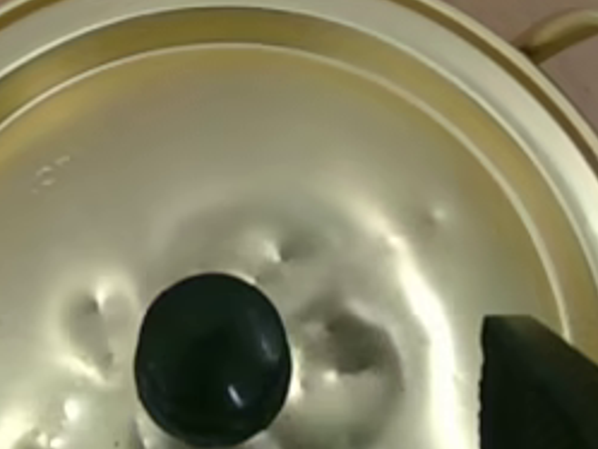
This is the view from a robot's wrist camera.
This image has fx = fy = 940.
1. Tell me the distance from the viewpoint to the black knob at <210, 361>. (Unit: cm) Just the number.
15.8
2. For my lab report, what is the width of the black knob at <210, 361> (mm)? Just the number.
27
